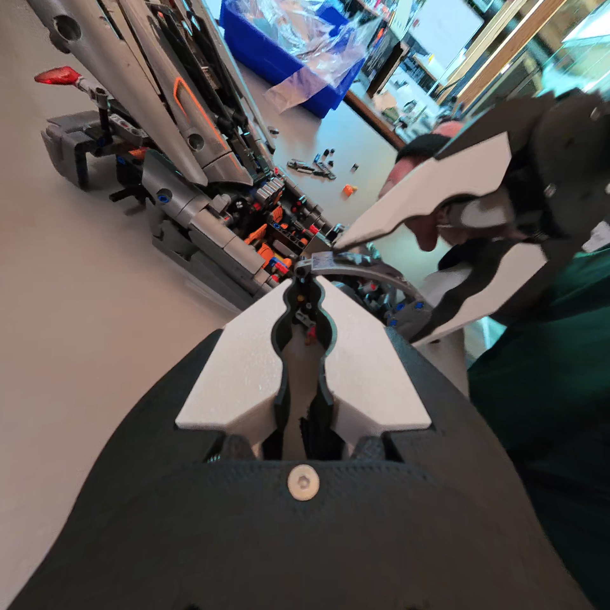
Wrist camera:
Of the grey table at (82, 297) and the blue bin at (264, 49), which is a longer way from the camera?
The blue bin.
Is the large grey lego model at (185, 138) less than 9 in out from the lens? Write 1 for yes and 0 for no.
1
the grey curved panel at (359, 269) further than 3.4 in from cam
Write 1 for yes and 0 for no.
1
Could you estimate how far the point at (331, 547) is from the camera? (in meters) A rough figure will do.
~0.04 m.
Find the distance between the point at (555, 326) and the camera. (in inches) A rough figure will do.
~10 in.
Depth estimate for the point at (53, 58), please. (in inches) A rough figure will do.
~8 in.
